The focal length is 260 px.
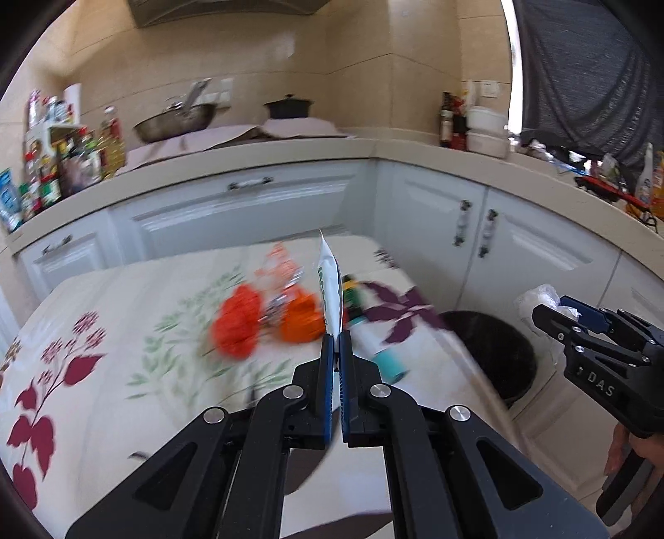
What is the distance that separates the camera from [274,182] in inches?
25.45

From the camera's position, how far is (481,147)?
76.4 cm

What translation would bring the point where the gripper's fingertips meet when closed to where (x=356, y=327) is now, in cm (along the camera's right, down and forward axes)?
(2.2, 1.6, 13.0)

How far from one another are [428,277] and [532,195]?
415 millimetres

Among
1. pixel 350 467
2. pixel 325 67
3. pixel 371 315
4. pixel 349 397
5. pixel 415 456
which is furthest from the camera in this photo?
pixel 325 67

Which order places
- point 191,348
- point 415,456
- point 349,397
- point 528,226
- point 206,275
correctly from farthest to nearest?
point 528,226 → point 206,275 → point 191,348 → point 349,397 → point 415,456

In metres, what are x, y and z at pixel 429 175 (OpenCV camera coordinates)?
(0.252, -0.276, 0.612)

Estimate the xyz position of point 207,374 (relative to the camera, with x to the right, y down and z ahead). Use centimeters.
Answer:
(-12.3, 9.2, 21.0)

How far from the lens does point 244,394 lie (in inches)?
7.73

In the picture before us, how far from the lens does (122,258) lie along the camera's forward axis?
50.6 cm

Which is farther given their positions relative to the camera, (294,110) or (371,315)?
(294,110)

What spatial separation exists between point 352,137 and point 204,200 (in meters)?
0.466

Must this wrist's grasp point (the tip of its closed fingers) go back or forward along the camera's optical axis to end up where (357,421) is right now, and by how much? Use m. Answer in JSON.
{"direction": "back", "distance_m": 0.061}

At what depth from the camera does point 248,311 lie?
231 millimetres

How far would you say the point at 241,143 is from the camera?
0.572 meters

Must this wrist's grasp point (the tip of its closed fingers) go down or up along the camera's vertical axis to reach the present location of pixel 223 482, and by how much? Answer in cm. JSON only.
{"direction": "down", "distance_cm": 2.2}

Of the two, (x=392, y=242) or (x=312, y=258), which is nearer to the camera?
(x=312, y=258)

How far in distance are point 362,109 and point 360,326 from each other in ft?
3.217

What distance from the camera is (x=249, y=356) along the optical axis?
0.234 meters

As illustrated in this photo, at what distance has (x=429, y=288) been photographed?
2.417 feet

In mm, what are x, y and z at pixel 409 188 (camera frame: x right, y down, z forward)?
(219, -264, 695)

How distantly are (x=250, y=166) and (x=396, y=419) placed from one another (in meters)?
0.650

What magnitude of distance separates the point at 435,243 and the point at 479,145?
1.658 ft

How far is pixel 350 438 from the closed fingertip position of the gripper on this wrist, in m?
0.066

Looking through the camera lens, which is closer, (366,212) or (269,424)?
(269,424)

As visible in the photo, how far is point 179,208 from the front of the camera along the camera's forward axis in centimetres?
54.5

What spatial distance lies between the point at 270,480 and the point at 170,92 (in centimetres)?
129.2
